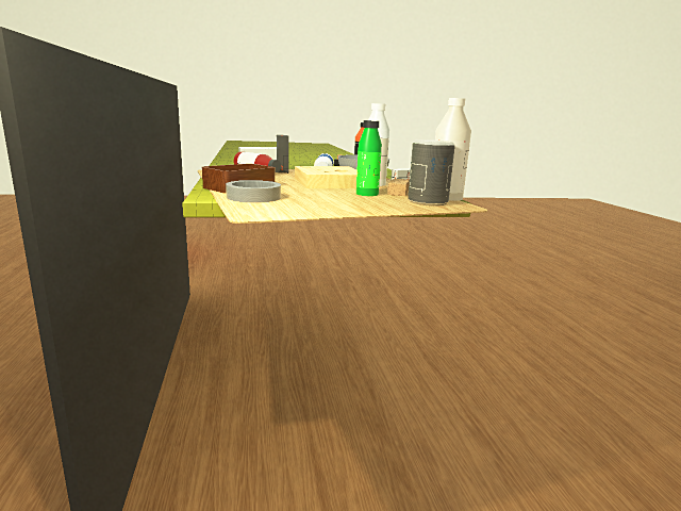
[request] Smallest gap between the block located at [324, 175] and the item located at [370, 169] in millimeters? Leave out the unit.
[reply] 49
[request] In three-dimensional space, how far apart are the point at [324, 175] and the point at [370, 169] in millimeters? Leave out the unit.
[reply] 118
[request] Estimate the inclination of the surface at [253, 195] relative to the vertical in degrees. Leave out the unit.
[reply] 0
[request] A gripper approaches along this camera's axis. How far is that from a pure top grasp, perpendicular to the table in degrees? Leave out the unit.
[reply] 73
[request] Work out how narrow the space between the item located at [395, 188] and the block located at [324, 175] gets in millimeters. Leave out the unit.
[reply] 51
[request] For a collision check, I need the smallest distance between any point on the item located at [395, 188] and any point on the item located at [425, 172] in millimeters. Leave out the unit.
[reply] 29
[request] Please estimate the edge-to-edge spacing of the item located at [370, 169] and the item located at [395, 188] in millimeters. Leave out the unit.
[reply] 18
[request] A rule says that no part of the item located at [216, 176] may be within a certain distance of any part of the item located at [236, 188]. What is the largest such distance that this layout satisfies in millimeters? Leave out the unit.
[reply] 14
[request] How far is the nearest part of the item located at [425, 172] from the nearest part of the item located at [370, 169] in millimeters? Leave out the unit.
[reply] 65
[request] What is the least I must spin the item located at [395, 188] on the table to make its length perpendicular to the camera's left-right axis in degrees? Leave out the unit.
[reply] 13
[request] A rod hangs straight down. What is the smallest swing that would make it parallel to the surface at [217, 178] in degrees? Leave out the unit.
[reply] 0
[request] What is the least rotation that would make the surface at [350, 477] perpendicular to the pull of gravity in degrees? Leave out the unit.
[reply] 0
